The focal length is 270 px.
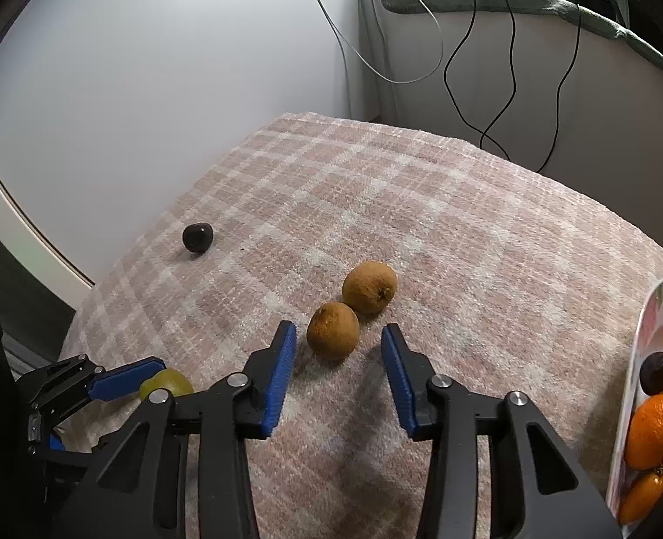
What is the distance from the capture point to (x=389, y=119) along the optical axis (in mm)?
527

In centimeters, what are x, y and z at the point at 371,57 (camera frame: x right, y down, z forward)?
(8.0, -43.4, 41.7)

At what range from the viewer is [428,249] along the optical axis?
15.3cm

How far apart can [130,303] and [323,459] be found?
0.195 metres

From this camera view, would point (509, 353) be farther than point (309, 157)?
No

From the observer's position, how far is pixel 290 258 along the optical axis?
17.2 centimetres

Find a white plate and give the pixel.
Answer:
[651,318]

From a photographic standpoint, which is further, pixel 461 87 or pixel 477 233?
pixel 461 87

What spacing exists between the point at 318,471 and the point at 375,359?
6.2cm

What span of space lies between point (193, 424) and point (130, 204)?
0.290 metres

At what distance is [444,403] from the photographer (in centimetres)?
6.7

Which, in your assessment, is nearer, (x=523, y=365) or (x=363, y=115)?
(x=523, y=365)

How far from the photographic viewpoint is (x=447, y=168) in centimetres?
19.0

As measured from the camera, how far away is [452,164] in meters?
0.192

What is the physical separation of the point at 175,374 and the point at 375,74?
1.981 feet

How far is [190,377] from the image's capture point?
13.5 centimetres

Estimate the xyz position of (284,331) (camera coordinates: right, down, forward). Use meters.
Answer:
(-0.021, 0.027, 0.114)

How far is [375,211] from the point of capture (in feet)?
0.590
